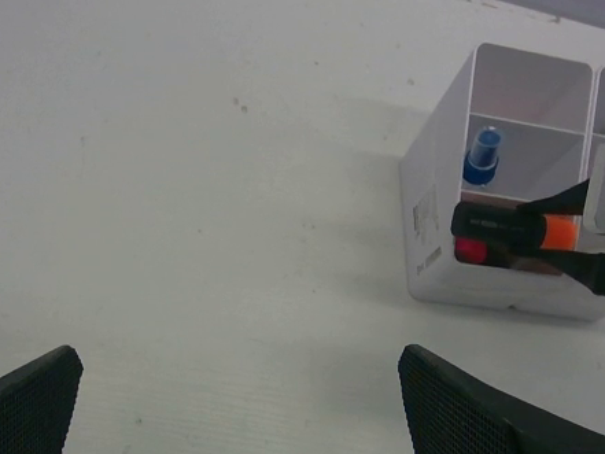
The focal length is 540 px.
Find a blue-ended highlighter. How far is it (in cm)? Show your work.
Position in the image: (480, 162)
Edge pixels: (475, 183), (490, 126)
Span in pixels = √((490 − 475)² + (183 − 126)²) = 59 px
Actual span ≈ 4.1 cm
Depth = focal length × actual span ÷ span in pixels = 540 × 4.1 ÷ 59 = 37.5 cm
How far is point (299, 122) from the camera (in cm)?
48.6
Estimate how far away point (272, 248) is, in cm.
43.1
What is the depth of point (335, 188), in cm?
46.6
